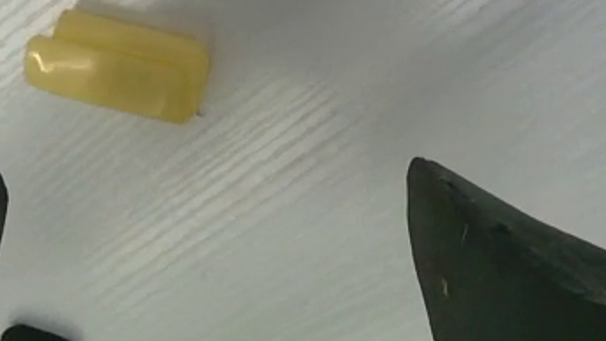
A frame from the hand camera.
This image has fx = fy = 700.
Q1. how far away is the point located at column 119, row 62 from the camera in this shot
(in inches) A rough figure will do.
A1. 7 in

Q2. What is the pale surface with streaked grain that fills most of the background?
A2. It appears to be a white tabletop with a wood-grain pattern.

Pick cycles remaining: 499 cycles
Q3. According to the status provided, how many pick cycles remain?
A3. 499 cycles

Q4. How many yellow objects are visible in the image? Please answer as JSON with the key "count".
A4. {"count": 1}

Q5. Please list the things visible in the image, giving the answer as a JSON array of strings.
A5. ["yellow plastic object", "white wood-grain surface", "dark gripper parts"]

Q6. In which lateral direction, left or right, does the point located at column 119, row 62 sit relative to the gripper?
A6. left

